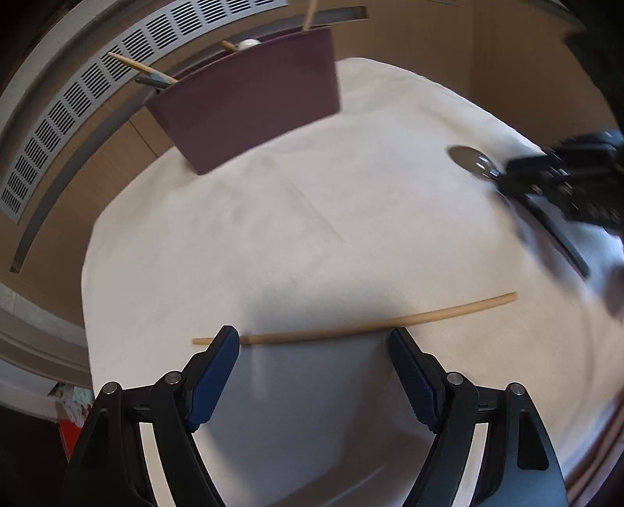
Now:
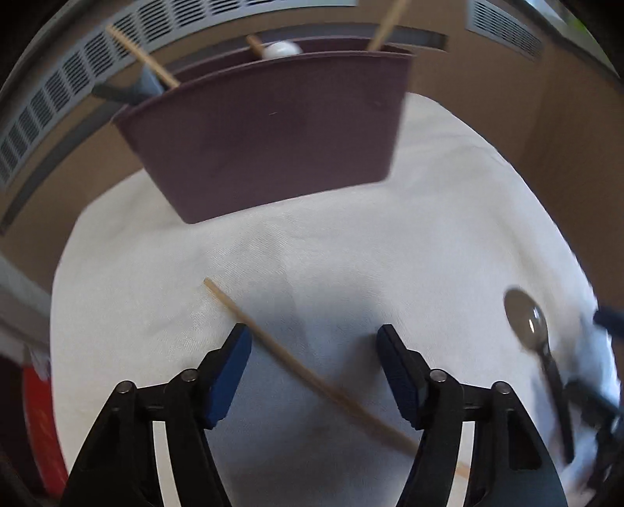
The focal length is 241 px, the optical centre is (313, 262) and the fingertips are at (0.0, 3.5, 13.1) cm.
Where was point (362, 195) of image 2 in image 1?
[325, 122]
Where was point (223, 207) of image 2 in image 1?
[228, 153]
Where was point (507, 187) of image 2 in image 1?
[431, 91]
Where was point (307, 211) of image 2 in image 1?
[289, 140]
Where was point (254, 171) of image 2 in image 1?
[247, 121]
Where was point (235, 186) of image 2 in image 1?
[236, 134]
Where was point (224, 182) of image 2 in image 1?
[228, 133]
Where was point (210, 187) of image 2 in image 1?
[219, 138]
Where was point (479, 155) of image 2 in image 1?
[405, 80]
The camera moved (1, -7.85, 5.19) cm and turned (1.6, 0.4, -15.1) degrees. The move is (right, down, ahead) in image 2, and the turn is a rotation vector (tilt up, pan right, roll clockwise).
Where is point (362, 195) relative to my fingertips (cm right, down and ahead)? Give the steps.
Same point in image 1: (325, 122)
Lens distortion: too large to triangulate
Estimated depth ≈ 16.1 cm
Right of the camera ≈ 3.5 cm
Down from the camera ≈ -4.7 cm
Offset = (right, down, depth) − fingertips = (3.5, -4.7, 16.1) − (0.0, 3.5, 13.1) = (3.5, -8.2, 3.0) cm
Between the fingers? no
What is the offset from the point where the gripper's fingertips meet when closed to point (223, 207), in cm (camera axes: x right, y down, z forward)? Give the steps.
Same point in image 1: (228, 153)
Lens distortion: too large to triangulate
Estimated depth ≈ 15.4 cm
Right of the camera ≈ -6.1 cm
Down from the camera ≈ -3.8 cm
Offset = (right, down, depth) − fingertips = (-6.1, -3.8, 15.4) − (0.0, 3.5, 13.1) = (-6.1, -7.3, 2.3) cm
Between the fingers? no
